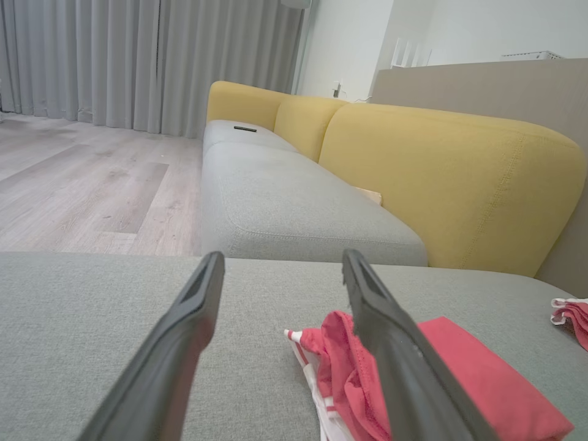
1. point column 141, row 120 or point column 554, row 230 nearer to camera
Point column 554, row 230.
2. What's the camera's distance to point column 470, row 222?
Maybe 2.5 feet.
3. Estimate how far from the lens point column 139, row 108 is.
Around 10.8 feet.
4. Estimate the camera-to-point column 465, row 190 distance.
Depth: 2.6 feet.
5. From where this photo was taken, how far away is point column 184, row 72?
Roughly 10.8 feet.
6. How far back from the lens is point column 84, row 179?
5.3 feet or so.
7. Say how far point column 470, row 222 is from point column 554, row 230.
Around 0.8 feet, point to point.
